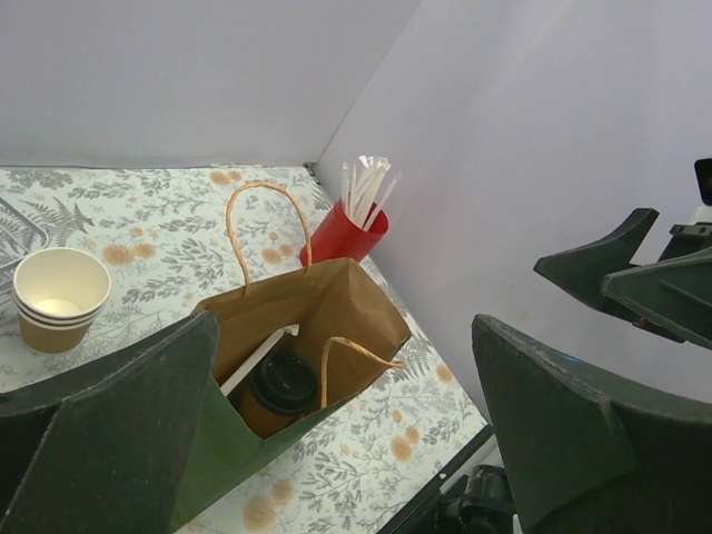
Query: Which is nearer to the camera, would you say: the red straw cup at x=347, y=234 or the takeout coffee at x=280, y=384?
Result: takeout coffee
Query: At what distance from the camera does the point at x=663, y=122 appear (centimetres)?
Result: 63.0
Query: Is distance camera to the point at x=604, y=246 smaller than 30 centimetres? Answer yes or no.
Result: No
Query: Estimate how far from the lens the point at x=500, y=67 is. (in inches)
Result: 30.6
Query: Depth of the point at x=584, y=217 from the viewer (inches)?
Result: 28.4
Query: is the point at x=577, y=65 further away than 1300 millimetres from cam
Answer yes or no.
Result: No
